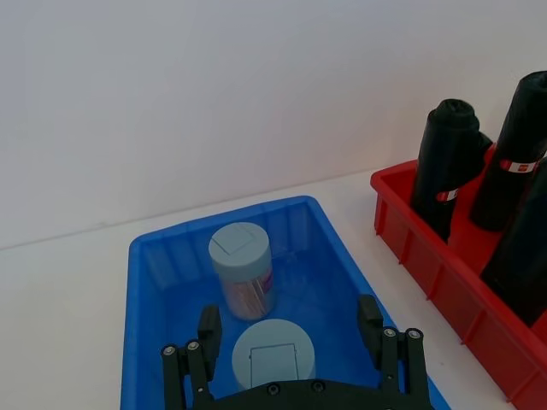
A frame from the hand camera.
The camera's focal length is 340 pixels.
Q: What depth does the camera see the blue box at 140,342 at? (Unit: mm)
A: roughly 228 mm
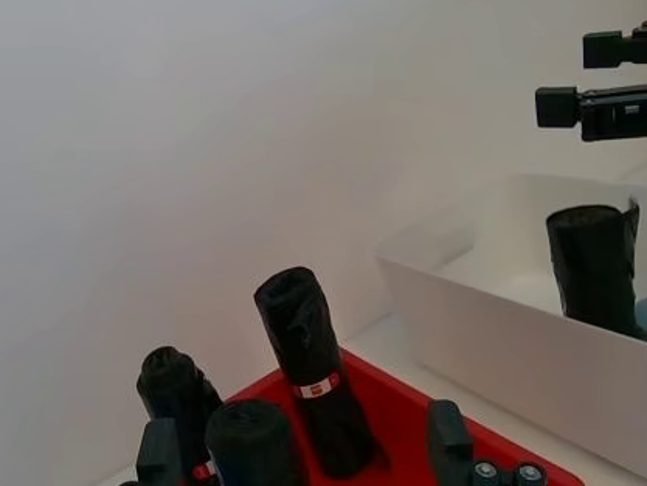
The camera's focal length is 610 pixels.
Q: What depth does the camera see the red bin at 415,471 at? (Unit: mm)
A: roughly 433 mm
